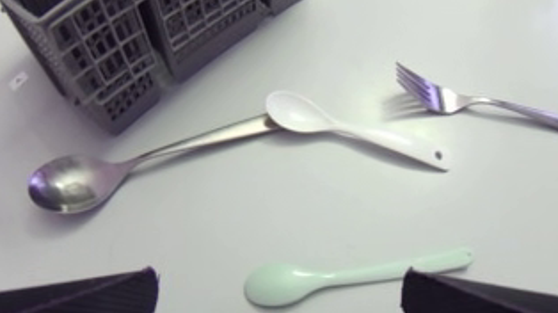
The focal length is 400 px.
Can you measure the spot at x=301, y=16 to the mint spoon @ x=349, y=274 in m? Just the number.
0.213

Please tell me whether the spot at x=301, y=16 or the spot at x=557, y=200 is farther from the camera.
spot at x=301, y=16

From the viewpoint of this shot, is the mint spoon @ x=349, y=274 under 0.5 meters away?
yes

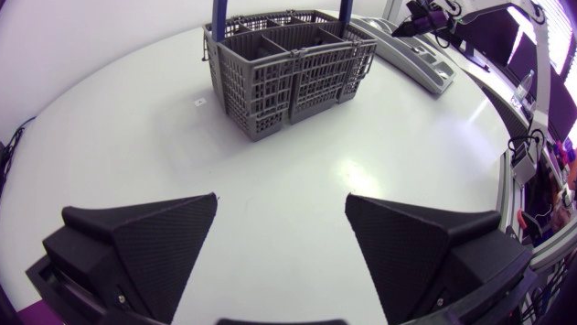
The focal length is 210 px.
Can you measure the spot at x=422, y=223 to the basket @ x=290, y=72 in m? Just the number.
0.189

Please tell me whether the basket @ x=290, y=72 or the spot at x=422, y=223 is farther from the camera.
basket @ x=290, y=72

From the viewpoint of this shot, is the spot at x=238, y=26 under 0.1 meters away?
no

